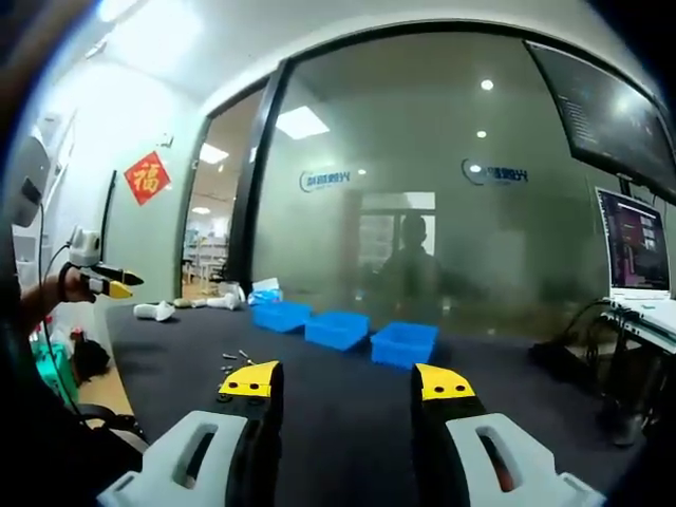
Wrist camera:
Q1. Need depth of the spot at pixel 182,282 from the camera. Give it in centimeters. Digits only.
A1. 146.8

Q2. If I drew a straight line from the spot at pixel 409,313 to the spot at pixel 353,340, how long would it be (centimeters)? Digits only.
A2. 26.9

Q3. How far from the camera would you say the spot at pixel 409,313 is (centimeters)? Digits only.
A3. 69.8

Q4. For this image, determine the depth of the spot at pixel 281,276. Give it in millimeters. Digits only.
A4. 940

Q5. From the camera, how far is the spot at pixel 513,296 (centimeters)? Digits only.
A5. 54.6

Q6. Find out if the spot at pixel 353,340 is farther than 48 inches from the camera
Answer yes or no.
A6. No

